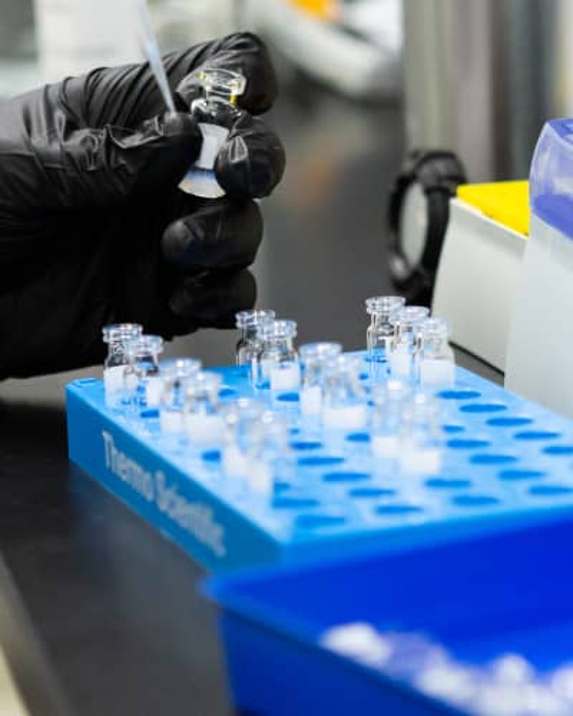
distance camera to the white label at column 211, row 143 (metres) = 0.564
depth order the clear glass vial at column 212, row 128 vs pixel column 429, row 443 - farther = clear glass vial at column 212, row 128
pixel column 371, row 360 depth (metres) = 0.555
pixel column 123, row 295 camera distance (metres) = 0.610
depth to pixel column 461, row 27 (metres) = 0.786
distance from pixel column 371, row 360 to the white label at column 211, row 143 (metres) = 0.066
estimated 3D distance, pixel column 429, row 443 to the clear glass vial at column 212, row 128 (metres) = 0.119
